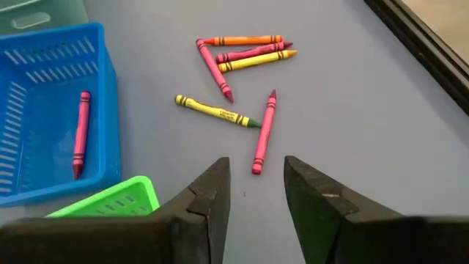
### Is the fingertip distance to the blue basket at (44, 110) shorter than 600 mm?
yes

